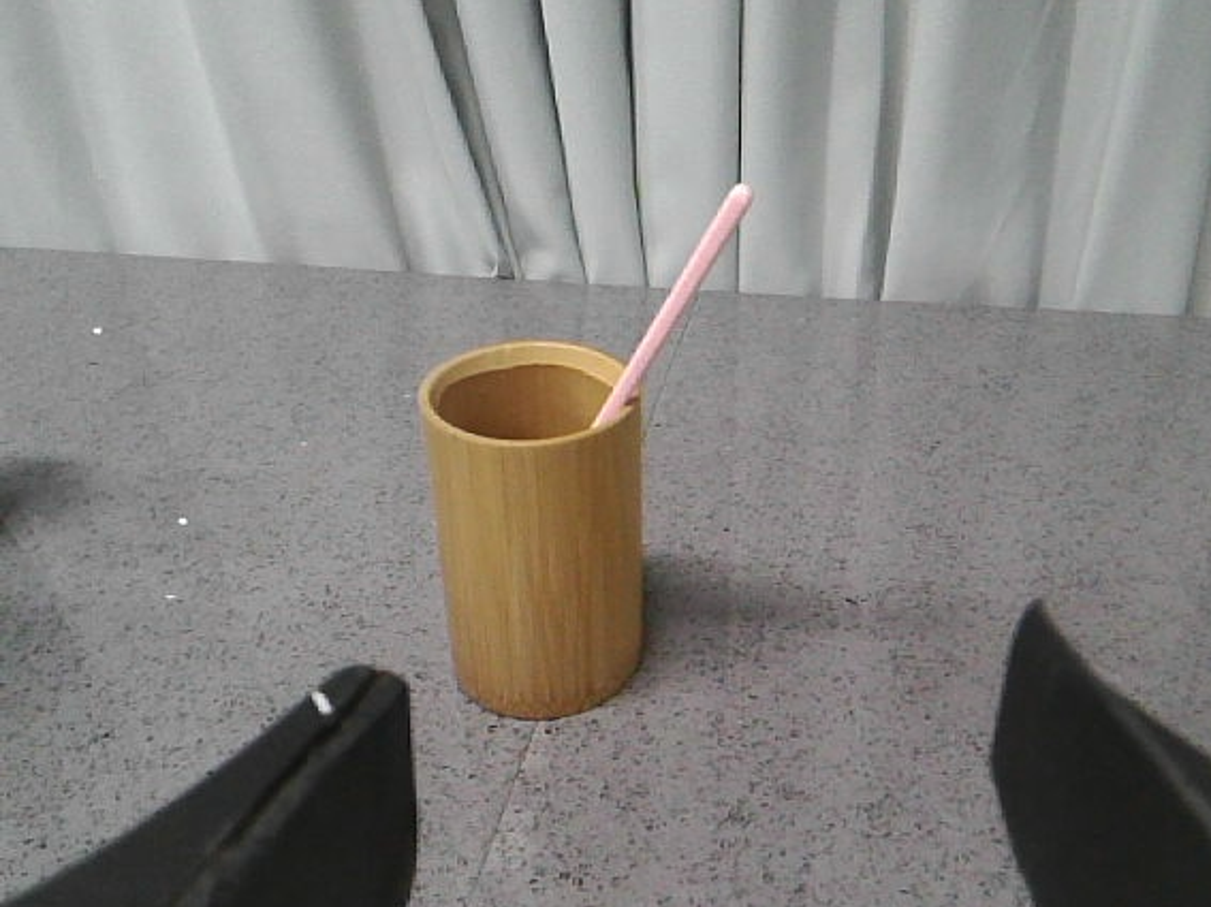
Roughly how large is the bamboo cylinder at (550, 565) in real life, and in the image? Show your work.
True span ≈ 15.0 cm
Endpoints: (521, 343), (570, 713)
Span in the image = √((570 − 521)² + (713 − 343)²) = 373 px
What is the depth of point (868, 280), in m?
0.796
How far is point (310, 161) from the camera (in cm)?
80.8
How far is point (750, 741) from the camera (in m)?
0.415
